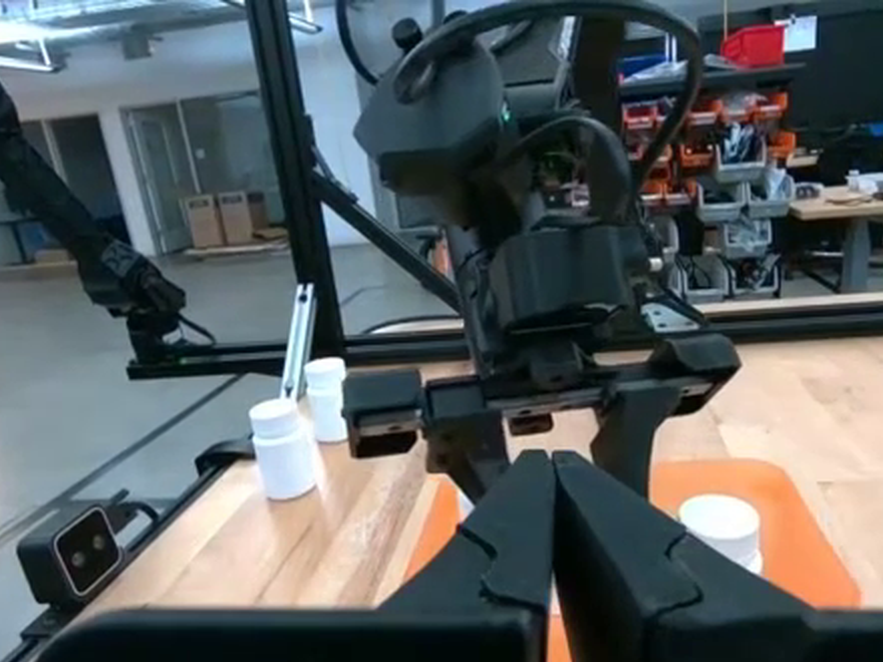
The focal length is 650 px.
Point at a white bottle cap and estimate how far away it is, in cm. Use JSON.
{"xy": [717, 518], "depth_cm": 30.1}
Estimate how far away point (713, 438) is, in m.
0.523
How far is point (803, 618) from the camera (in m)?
0.035
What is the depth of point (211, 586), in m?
0.408
